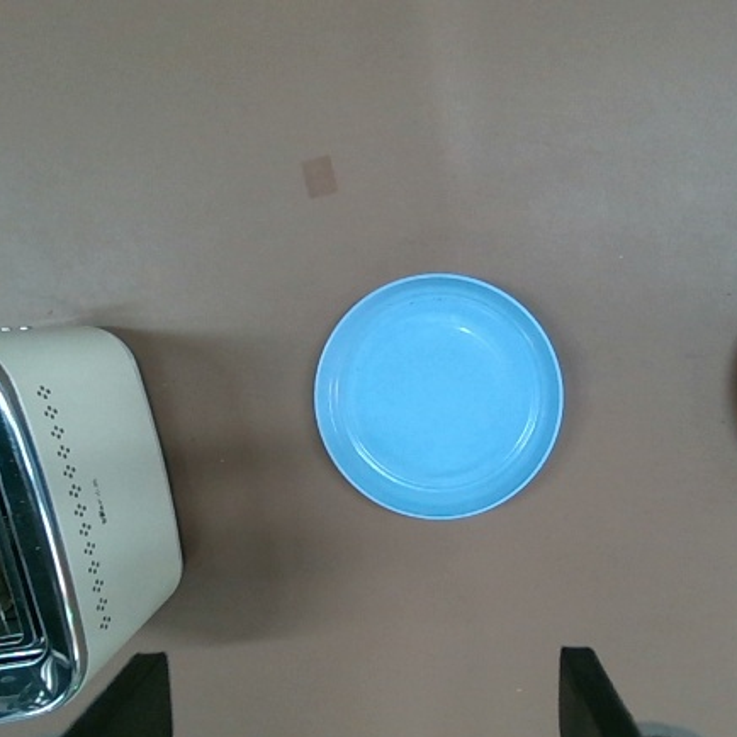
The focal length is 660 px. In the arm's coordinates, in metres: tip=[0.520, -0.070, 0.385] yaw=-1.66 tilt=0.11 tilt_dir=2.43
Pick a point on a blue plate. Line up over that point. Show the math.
Blue plate: pixel (437, 377)
Spot straight below the gripper: (429, 405)
Offset right in the image ~ 0.007 m
Offset up in the image ~ 0.023 m
Image right, in the arm's axes = (cos(yaw), sin(yaw)) = (cos(-1.66), sin(-1.66)) = (-0.089, -0.996)
Image up, in the arm's axes = (-sin(yaw), cos(yaw)) = (0.996, -0.089)
Move = offset right * image right + offset up * image up = 0.007 * (-0.089, -0.996) + 0.023 * (0.996, -0.089) = (0.022, -0.009) m
Goal = tip + move = (0.520, -0.070) + (0.022, -0.009) = (0.542, -0.079) m
Distance to move = sqrt(0.022**2 + (-0.009)**2) = 0.024 m
Lined up before moving (within 0.02 m)? 0.024 >= 0.02, so no
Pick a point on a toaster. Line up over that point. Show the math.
Toaster: pixel (16, 433)
Spot straight below the gripper: (429, 405)
Offset right in the image ~ -0.238 m
Offset up in the image ~ 0.015 m (measured in the arm's xy plane; from this camera angle, the point appears below the landing spot)
Image right, in the arm's axes = (cos(yaw), sin(yaw)) = (cos(-1.66), sin(-1.66)) = (-0.089, -0.996)
Image up, in the arm's axes = (-sin(yaw), cos(yaw)) = (0.996, -0.089)
Move = offset right * image right + offset up * image up = -0.238 * (-0.089, -0.996) + 0.015 * (0.996, -0.089) = (0.036, 0.236) m
Goal = tip + move = (0.520, -0.070) + (0.036, 0.236) = (0.556, 0.166) m
Distance to move = sqrt(0.036**2 + 0.236**2) = 0.239 m
Lined up before moving (within 0.02 m)? 0.239 >= 0.02, so no
